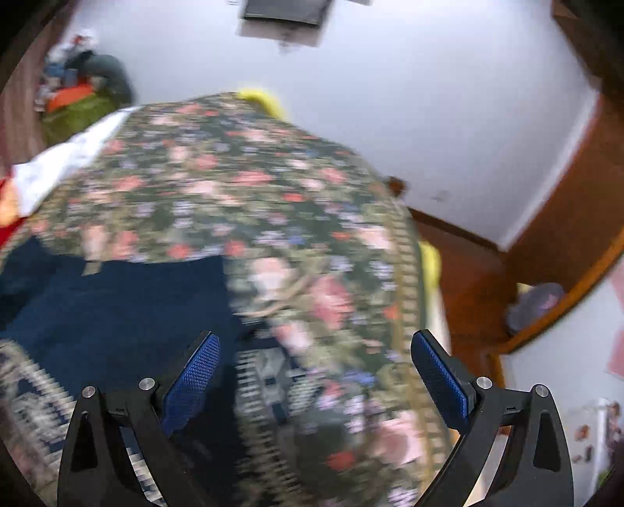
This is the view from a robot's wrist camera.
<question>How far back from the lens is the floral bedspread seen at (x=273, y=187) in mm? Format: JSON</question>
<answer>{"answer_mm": 339}</answer>
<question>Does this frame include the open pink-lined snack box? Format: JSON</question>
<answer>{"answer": false}</answer>
